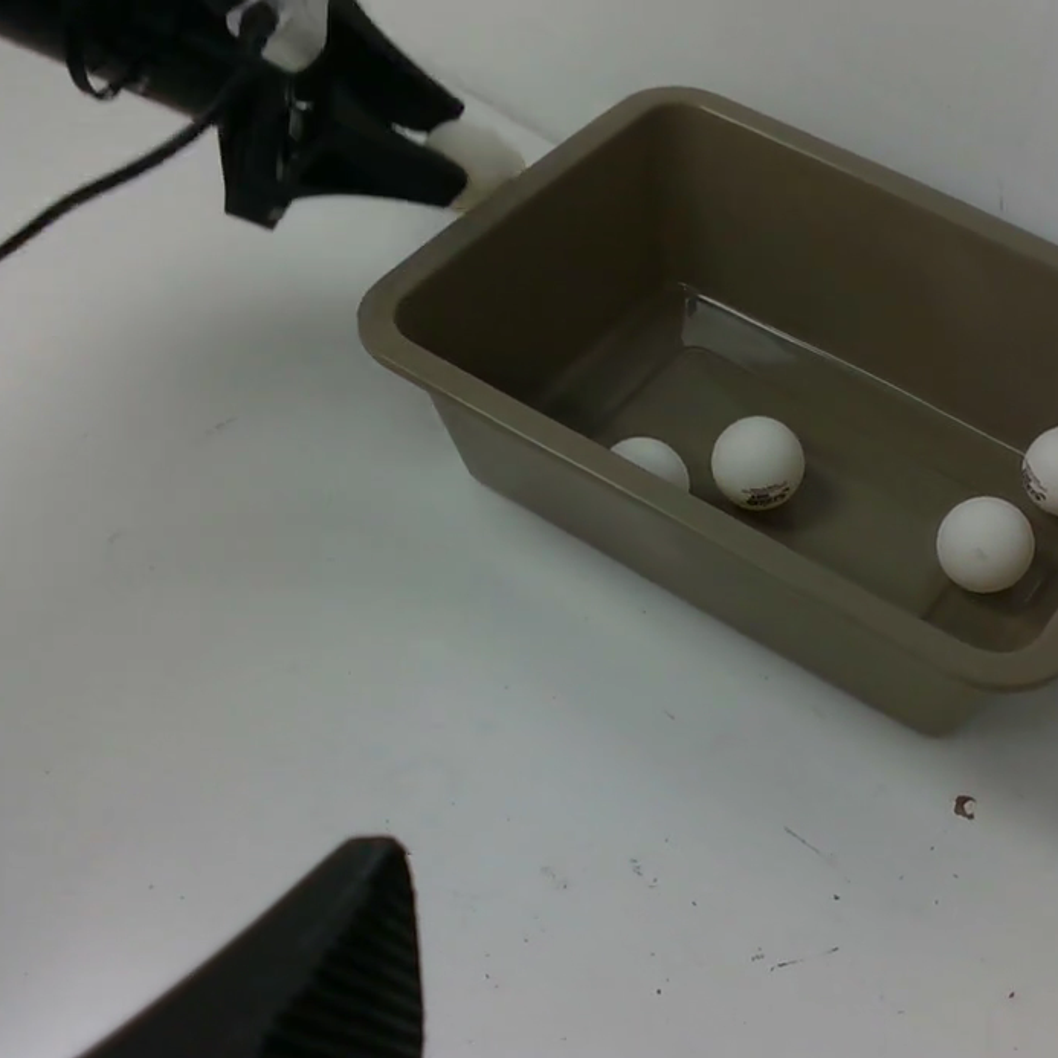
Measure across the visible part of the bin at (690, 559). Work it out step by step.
Actual span ≈ 21.4 cm
Edges: (666, 588), (901, 175)
Span in pixels = √((901 − 666)² + (588 − 175)²) = 475 px
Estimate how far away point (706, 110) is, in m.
0.637
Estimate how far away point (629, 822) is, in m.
0.512
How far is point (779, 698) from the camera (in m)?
0.553
